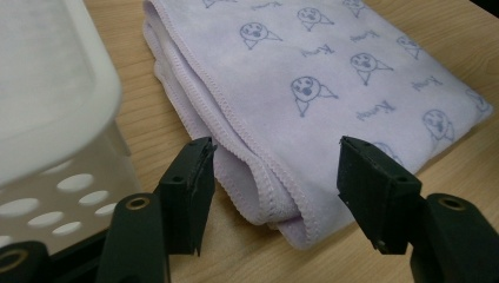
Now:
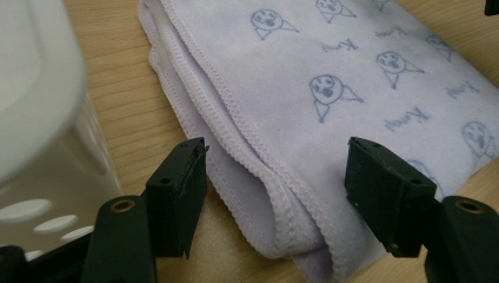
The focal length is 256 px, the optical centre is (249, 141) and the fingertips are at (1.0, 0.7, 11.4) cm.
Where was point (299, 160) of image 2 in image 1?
[282, 147]
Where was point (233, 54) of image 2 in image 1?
[225, 63]
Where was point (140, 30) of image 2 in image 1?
[145, 46]
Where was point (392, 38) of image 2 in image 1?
[365, 41]
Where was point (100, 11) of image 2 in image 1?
[110, 31]
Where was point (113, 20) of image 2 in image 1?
[122, 39]
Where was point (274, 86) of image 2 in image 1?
[260, 88]
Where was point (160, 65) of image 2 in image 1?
[164, 75]
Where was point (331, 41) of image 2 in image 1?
[310, 47]
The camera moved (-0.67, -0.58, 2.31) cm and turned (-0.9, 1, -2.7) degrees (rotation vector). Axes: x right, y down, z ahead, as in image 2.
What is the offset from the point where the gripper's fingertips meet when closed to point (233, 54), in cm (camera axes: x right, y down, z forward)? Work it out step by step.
Same point in image 1: (225, 63)
Lens distortion: small
Corrected for the turn = (225, 63) rotated by (0.9, -1, 2.7) degrees = (224, 57)
Shift in x = 224 - 233 = -9 px, too small to triangulate
Estimated depth ≈ 13.2 cm
Right of the camera = (x - centre x) × depth / focal length = (233 - 249) × 13.2 / 256 = -0.8 cm
Down from the camera = (y - centre y) × depth / focal length = (54 - 141) × 13.2 / 256 = -4.5 cm
From the fingertips = (right, down, depth) - fingertips = (-0.8, -4.5, 13.2) - (1.0, 0.7, 11.4) = (-1.8, -5.2, 1.8) cm
Between the fingers? no
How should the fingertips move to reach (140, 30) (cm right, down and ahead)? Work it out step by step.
Same point in image 1: (145, 46)
Lens distortion: small
Corrected for the turn = (145, 46) rotated by (0.9, -1, 2.7) degrees = (144, 36)
Shift in y = 36 - 30 = 6 px, too small to triangulate
Estimated depth ≈ 16.6 cm
Right of the camera = (x - centre x) × depth / focal length = (140 - 249) × 16.6 / 256 = -7.1 cm
Down from the camera = (y - centre y) × depth / focal length = (30 - 141) × 16.6 / 256 = -7.2 cm
From the fingertips = (right, down, depth) - fingertips = (-7.1, -7.2, 16.6) - (1.0, 0.7, 11.4) = (-8.1, -7.9, 5.2) cm
Between the fingers? no
